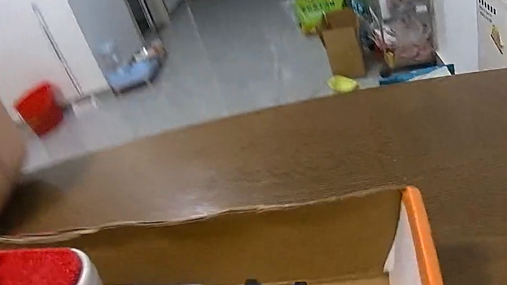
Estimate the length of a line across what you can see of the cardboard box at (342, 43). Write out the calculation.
Actual size ~ 17.1 cm
Opposite edges: (324, 47), (360, 41)
Size in the image = sqrt((360 - 324)**2 + (47 - 41)**2) = 36 px
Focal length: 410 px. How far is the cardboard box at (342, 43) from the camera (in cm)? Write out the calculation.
Depth = focal length * actual size / size in the image = 410 * 17.1 / 36 = 194.8 cm
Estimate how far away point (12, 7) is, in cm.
209.8
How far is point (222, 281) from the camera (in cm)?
24.9
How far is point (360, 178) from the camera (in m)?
0.31
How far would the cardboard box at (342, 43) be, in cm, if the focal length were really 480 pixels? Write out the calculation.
Depth = focal length * actual size / size in the image = 480 * 17.1 / 36 = 228.0 cm
